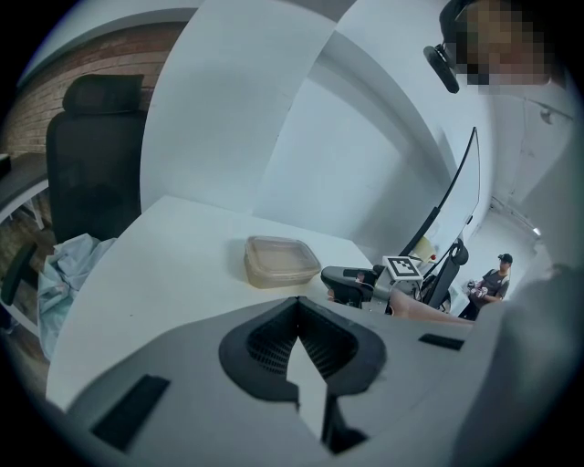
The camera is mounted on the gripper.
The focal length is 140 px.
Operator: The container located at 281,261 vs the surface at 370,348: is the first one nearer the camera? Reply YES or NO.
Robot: NO
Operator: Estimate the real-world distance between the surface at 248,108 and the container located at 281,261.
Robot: 391 mm
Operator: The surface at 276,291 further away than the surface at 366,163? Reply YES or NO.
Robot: NO
